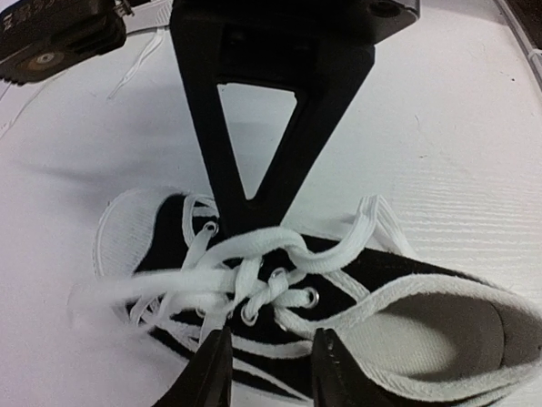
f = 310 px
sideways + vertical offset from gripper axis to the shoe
right: 7.6 cm, down: 3.0 cm
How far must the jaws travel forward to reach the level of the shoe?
1.6 cm
